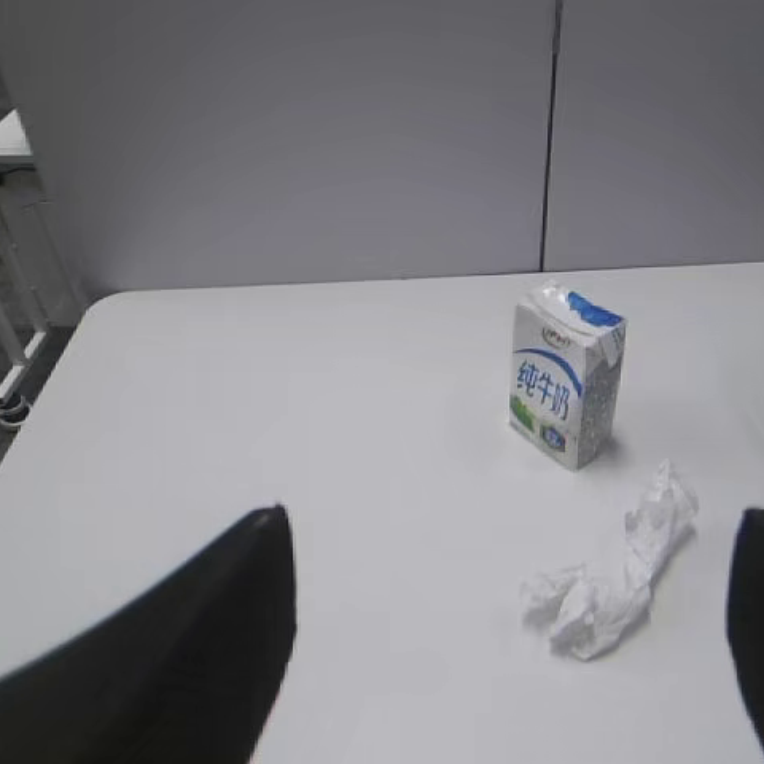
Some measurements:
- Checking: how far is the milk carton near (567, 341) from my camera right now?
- 18.1 inches
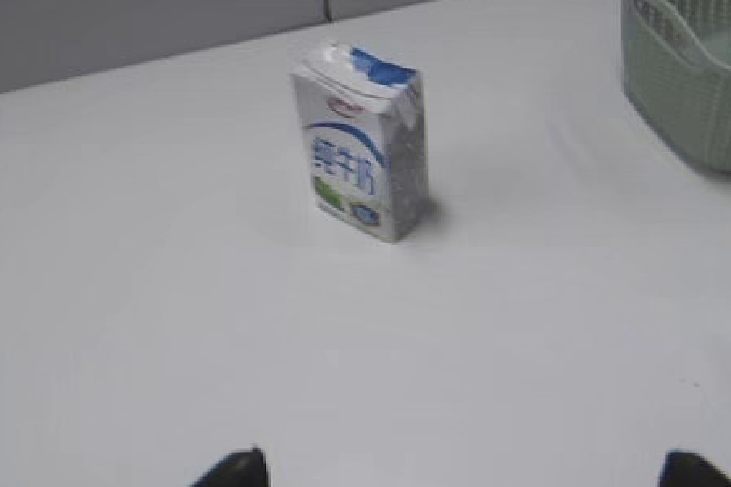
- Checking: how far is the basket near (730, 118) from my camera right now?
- 17.7 inches
